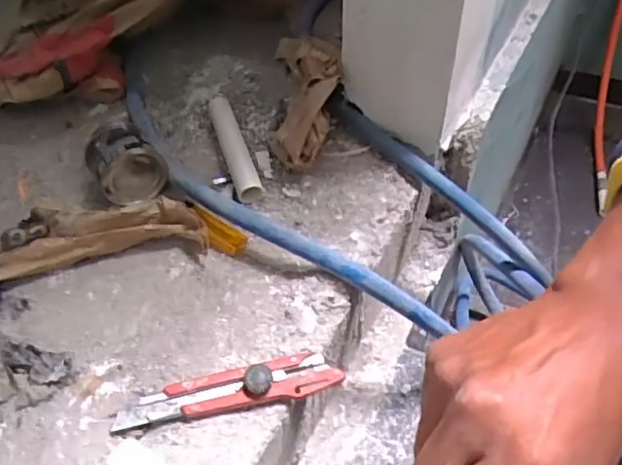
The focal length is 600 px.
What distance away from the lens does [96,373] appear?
460 millimetres

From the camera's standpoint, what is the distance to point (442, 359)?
279mm

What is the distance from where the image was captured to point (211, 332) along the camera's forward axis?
511 mm

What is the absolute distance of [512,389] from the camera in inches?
9.92

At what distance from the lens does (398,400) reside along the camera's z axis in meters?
0.61

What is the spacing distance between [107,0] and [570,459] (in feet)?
2.12

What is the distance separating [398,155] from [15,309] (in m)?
0.40

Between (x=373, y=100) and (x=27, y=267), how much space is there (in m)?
0.39

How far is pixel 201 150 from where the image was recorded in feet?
2.17

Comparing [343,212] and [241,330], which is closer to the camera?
[241,330]

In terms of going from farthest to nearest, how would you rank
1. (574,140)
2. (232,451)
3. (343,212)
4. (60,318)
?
(574,140)
(343,212)
(60,318)
(232,451)

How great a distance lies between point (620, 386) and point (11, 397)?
40.6cm

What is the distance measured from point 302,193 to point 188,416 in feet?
0.83

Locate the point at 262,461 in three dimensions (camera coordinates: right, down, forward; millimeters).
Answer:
(-37, 171, 458)

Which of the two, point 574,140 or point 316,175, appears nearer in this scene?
point 316,175

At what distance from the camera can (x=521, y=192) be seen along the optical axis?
1.43m

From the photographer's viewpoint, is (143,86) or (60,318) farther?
(143,86)

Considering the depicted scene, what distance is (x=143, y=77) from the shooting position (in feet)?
2.39

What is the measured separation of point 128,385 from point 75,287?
0.11 meters

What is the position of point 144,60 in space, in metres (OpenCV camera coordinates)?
(-0.211, -0.217, 0.740)

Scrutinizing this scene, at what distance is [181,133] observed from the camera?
0.68 meters

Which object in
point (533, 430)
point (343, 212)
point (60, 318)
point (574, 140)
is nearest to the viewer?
point (533, 430)

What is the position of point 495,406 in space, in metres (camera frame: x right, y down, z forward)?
(0.074, 0.069, 0.246)
